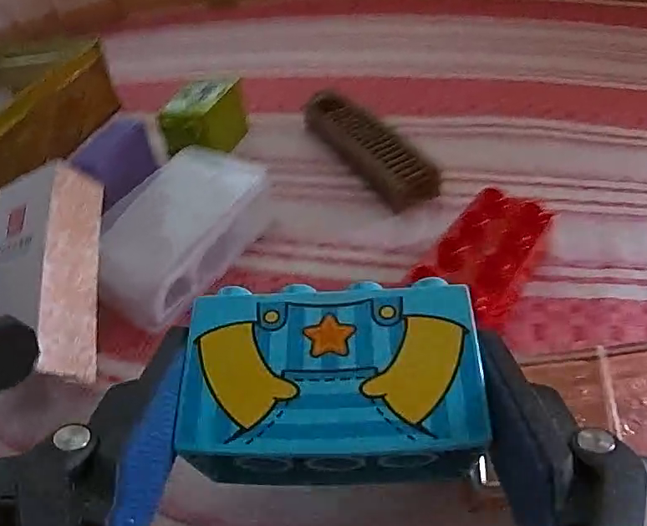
Looking through the camera, the point at x=46, y=314 is about 5.7 inches away.
As for the blue toy brick at x=333, y=380 and the point at x=422, y=163, the farther away is the point at x=422, y=163.
Of the point at x=169, y=140 and the point at x=61, y=175, the more distant from the viewpoint is the point at x=169, y=140.
Checking the point at x=257, y=22 against the point at x=175, y=224, the one with less depth is the point at x=175, y=224.
The camera sees the point at x=66, y=144 at a depth of 11.3 inches.
Straight-line distance, the point at x=66, y=144 to the blue toy brick at x=333, y=380: 10.5 inches.
The point at x=46, y=314 and the point at x=257, y=22 sit about 14.0 inches from each other.
